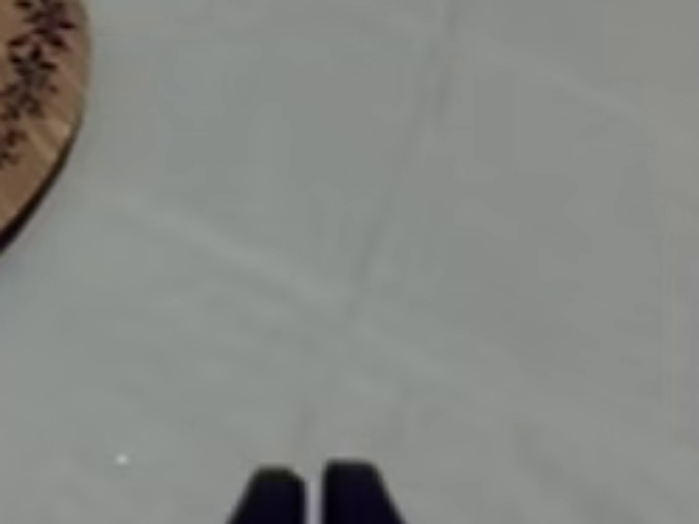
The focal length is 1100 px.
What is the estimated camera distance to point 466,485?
0.314 m

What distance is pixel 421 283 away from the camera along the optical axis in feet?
1.199

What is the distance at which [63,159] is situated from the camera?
356mm

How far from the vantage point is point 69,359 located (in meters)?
0.307

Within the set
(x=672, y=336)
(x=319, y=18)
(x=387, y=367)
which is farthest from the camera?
(x=319, y=18)

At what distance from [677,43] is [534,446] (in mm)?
285

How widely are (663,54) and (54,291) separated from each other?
0.332 metres

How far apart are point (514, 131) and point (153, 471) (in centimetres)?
22.0

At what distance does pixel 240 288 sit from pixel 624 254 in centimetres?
15.1

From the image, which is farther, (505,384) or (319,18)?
(319,18)

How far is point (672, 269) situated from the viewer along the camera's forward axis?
40.7cm

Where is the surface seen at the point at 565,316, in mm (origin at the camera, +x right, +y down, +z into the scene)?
(74, 19, 374)

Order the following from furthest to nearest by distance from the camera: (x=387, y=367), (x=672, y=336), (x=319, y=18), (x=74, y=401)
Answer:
1. (x=319, y=18)
2. (x=672, y=336)
3. (x=387, y=367)
4. (x=74, y=401)

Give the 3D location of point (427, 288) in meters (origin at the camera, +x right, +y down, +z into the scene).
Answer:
(0.026, 0.009, 0.364)

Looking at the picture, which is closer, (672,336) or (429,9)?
(672,336)

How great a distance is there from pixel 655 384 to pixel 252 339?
0.456 ft

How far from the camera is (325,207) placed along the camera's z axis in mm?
379

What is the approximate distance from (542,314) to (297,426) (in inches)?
4.13

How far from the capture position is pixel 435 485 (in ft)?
1.020

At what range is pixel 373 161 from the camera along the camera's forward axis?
1.314ft

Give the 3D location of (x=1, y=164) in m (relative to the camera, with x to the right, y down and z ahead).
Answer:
(-0.110, -0.031, 0.335)

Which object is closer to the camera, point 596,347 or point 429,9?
point 596,347

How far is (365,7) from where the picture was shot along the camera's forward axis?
0.470m
